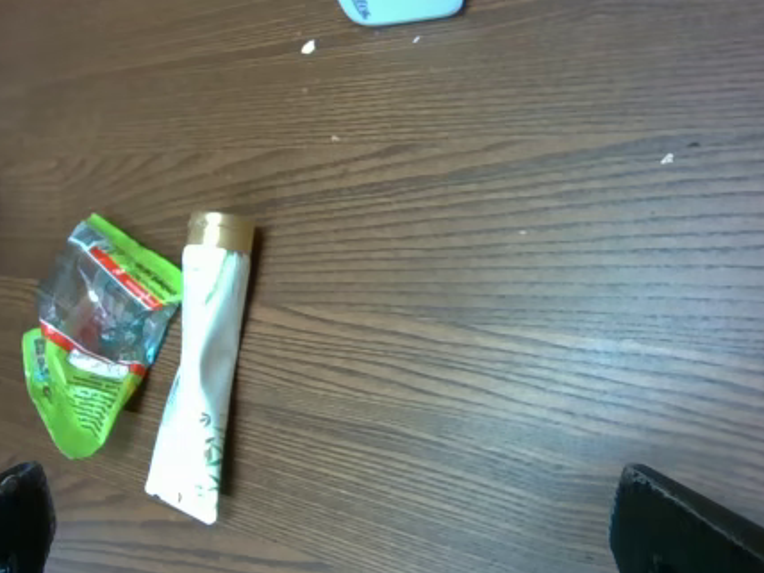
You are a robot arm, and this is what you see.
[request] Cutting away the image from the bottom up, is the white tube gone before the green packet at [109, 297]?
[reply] Yes.
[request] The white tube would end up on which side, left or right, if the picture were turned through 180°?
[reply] Right.
